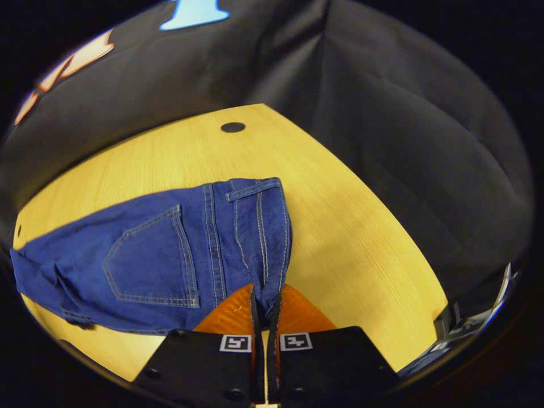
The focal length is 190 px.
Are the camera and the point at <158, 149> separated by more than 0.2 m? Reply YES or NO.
YES

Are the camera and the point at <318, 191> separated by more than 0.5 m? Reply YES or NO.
NO

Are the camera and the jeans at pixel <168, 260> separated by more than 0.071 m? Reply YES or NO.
YES

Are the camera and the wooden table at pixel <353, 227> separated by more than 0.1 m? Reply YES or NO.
YES

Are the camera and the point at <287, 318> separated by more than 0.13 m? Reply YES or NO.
NO

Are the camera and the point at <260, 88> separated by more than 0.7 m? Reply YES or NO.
NO

